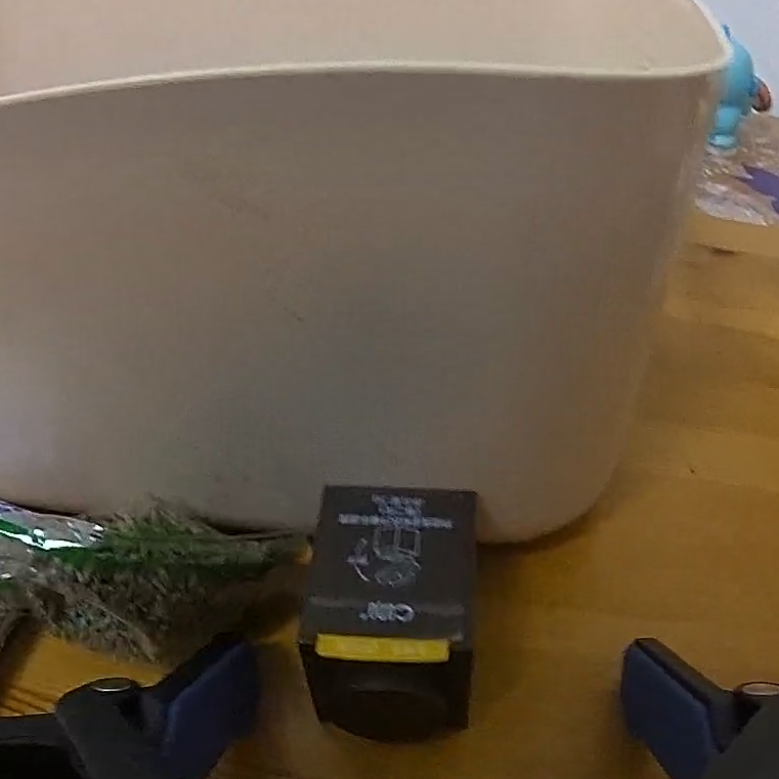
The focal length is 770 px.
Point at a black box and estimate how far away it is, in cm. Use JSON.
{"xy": [385, 630], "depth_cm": 13.5}
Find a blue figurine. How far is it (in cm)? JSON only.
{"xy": [754, 84], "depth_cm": 37.7}
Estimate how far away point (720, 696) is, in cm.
10.1
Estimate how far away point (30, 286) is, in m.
0.121
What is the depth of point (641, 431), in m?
0.222
